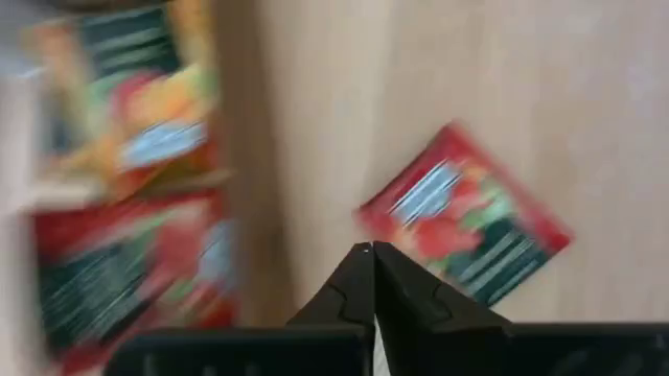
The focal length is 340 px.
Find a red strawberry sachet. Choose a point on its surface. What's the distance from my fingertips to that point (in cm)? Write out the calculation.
Where the fingertips would meet: at (368, 250), depth ~ 11.0 cm
Red strawberry sachet: at (458, 215), depth ~ 17.1 cm
Ahead = object depth - fingertip depth = 17.1 - 11.0 = 6.1 cm
Right of the fingertips ~ 5.1 cm
Down from the fingertips ~ -0.7 cm
Total distance = sqrt(ahead**2 + right**2 + down**2) = sqrt(6.1**2 + 5.1**2 + (-0.7)**2) = 8.0 cm
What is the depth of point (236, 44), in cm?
17.1
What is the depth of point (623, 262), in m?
0.152
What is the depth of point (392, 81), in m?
0.182
